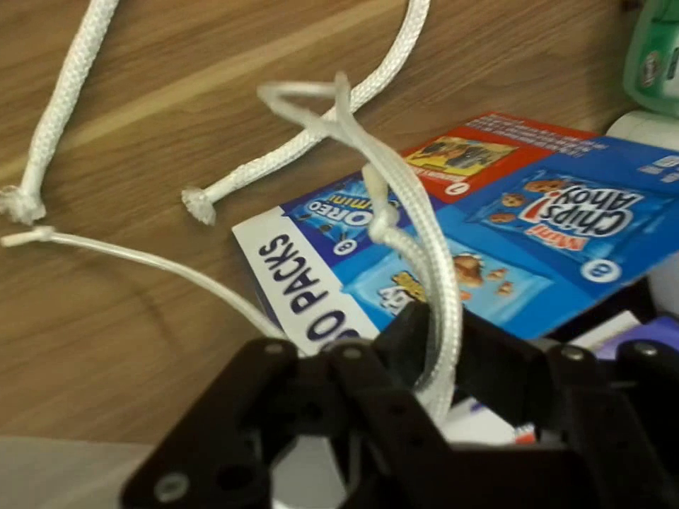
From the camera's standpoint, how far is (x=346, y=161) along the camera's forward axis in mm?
406

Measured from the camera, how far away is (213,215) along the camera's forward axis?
38.1cm

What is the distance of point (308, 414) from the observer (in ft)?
0.355

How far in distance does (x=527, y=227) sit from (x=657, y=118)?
263mm

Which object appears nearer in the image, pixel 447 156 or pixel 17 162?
pixel 17 162

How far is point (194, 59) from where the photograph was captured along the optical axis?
0.338 metres

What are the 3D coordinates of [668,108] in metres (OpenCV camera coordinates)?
(0.263, -0.117, 0.418)

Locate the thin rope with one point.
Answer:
[448,297]

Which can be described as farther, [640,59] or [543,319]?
[640,59]

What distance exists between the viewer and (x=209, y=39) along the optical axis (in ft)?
1.103

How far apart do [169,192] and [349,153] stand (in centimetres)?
13.8

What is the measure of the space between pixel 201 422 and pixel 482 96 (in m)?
0.390

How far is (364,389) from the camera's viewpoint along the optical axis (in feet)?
0.355

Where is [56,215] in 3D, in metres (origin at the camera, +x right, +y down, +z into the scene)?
(-0.191, -0.026, 0.350)

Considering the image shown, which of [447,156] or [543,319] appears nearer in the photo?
[543,319]

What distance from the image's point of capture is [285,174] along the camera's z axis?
1.291 feet

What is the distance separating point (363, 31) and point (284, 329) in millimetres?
223

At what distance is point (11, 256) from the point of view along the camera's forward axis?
0.351m
